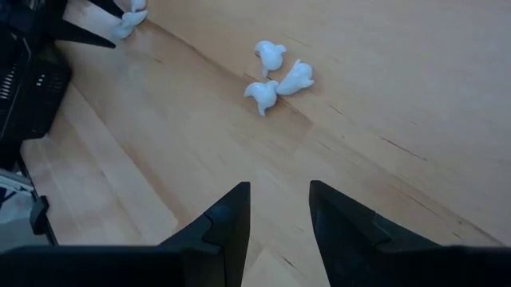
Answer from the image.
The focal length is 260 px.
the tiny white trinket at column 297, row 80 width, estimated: 15 millimeters
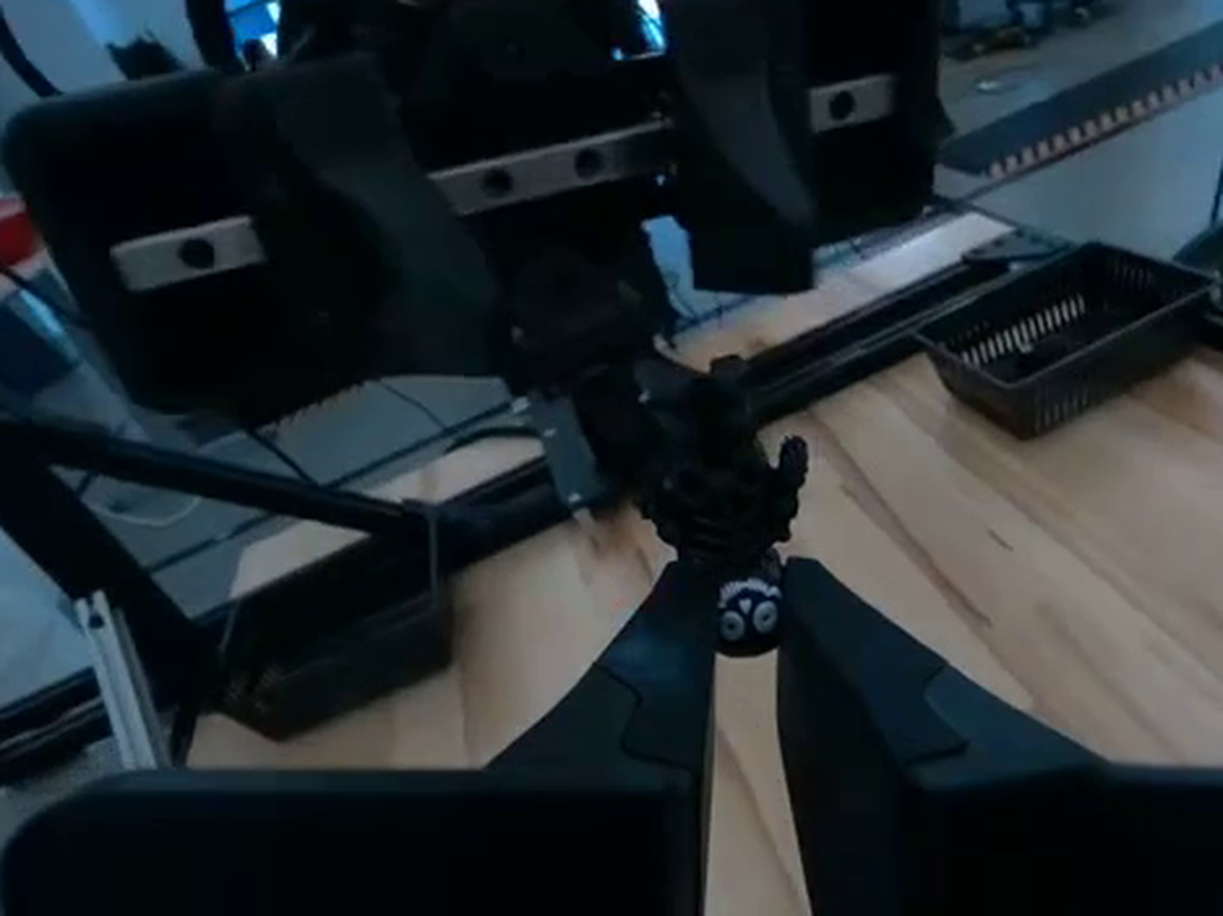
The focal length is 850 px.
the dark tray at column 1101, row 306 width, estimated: 161 millimeters
